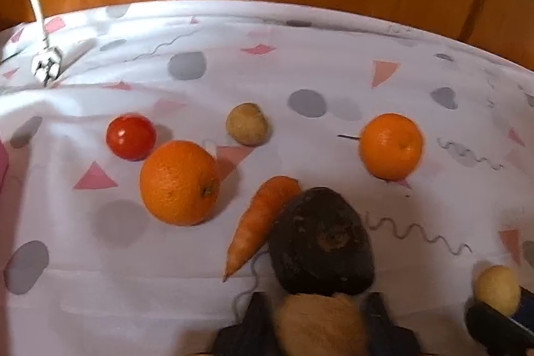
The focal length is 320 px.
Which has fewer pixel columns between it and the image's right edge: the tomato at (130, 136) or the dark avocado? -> the dark avocado
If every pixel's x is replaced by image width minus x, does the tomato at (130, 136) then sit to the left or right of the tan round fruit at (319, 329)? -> right
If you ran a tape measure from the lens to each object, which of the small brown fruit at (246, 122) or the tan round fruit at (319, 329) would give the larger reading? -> the small brown fruit
